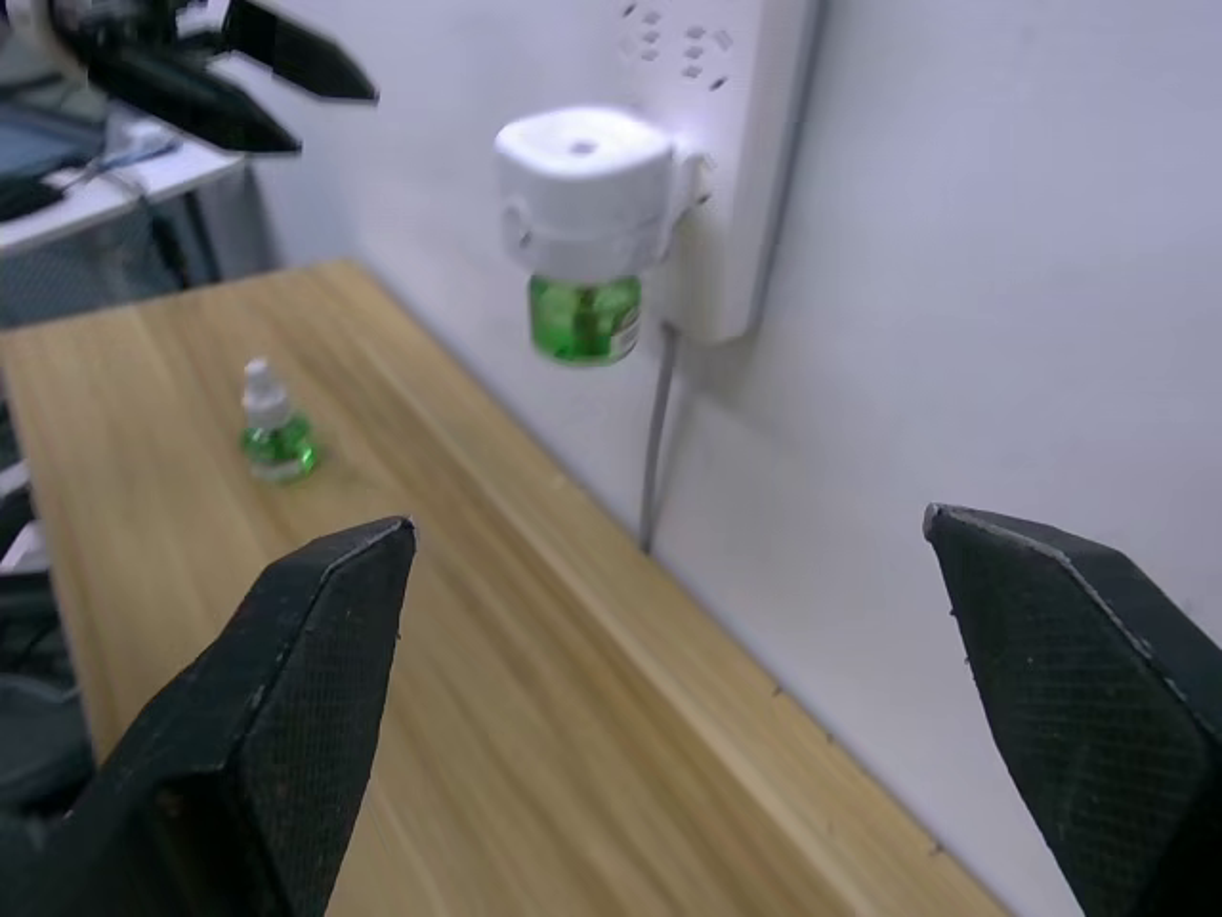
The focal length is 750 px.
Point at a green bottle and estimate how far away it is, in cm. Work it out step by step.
Pixel: (583, 323)
Edges: (531, 320), (637, 322)
Apparent size = sqrt((637 - 531)^2 + (322 - 320)^2) = 106 px
Actual size: about 4.2 cm
Depth = focal length * actual size / apparent size = 750 * 4.2 / 106 = 29.7 cm
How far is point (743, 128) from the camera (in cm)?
25.2
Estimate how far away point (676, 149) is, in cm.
28.1
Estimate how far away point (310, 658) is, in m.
0.069
